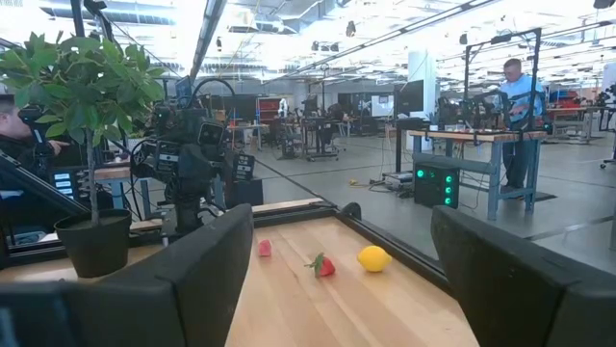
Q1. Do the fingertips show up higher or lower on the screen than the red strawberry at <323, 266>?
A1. Higher.

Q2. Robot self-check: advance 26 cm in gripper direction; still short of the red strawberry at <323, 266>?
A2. Yes.

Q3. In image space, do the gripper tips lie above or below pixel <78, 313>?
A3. Above.

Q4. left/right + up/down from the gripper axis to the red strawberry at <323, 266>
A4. Right by 1.5 cm; down by 27.7 cm.

